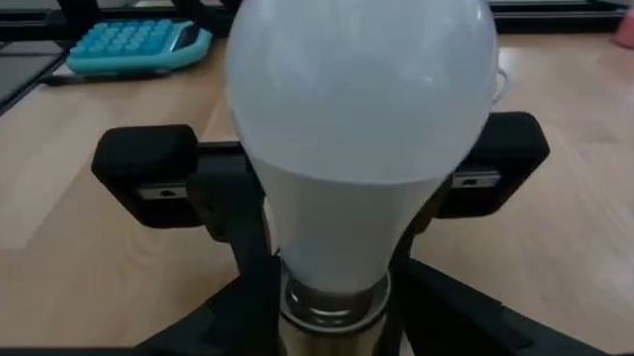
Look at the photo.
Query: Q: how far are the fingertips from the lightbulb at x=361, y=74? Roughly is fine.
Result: 7 cm.
